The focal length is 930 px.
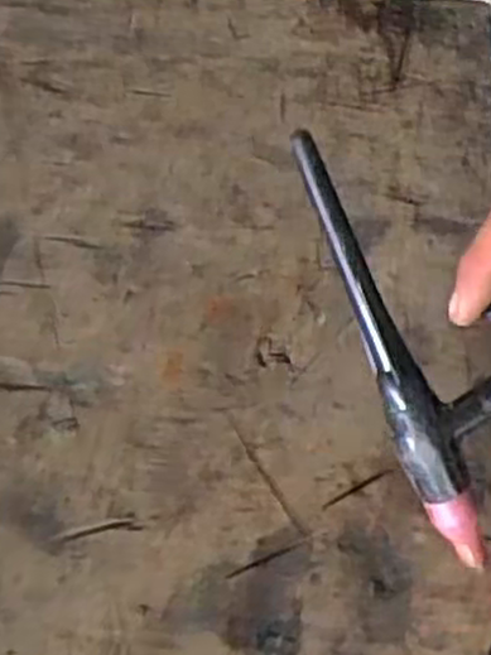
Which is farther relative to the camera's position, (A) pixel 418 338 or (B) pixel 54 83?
(B) pixel 54 83

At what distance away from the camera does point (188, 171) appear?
0.41m

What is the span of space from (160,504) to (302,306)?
0.310ft

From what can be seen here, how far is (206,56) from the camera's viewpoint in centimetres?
43.3

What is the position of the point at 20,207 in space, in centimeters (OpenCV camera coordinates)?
(-9.7, -5.3, 41.5)

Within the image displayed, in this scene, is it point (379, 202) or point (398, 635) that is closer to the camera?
point (398, 635)

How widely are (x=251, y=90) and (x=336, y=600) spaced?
0.22m

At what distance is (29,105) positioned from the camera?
0.43 m

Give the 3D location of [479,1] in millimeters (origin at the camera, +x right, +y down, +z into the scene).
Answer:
(114, -159, 433)

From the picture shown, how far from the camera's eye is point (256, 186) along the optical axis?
41.1cm

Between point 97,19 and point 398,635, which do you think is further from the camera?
point 97,19

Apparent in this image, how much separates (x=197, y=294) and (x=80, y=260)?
5.3cm

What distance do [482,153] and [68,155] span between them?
18.7 centimetres

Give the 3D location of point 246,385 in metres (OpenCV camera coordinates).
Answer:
(0.001, 0.022, 0.386)

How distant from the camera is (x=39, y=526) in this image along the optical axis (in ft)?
1.23

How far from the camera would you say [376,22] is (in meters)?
0.43

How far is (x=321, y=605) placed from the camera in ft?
1.18

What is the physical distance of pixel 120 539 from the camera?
1.222 feet

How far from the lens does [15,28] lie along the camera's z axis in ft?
1.45

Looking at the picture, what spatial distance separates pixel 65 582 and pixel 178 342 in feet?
0.32

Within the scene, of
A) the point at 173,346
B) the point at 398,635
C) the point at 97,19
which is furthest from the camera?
the point at 97,19

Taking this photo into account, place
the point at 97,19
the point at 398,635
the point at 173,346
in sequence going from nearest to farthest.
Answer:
the point at 398,635
the point at 173,346
the point at 97,19

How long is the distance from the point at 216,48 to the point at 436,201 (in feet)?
0.42
